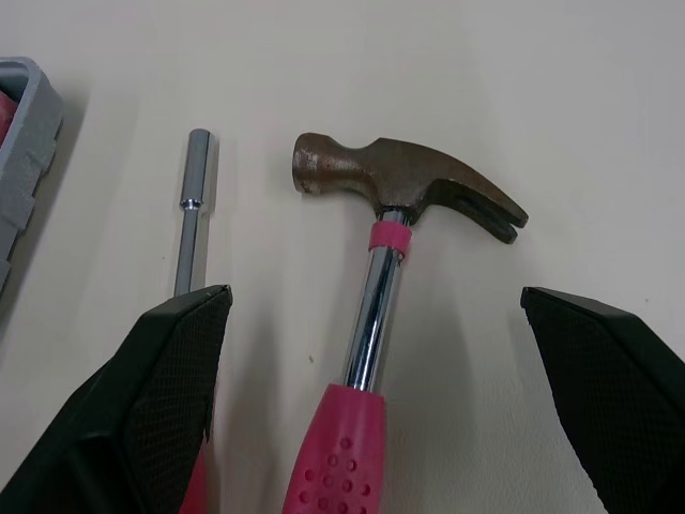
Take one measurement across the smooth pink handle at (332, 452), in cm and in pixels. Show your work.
Actual size ≈ 2.0 cm
Edge pixels: (300, 448), (383, 459)
Apparent size = √((383 − 300)² + (459 − 448)²) = 84 px
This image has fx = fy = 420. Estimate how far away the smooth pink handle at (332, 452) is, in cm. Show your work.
Depth = focal length × actual size / apparent size = 420 × 2.0 / 84 = 10.0 cm
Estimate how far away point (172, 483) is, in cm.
6.8
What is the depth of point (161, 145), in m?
0.165
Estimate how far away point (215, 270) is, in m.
0.140
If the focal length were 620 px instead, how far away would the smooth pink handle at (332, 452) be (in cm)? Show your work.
Depth = focal length × actual size / apparent size = 620 × 2.0 / 84 = 14.8 cm
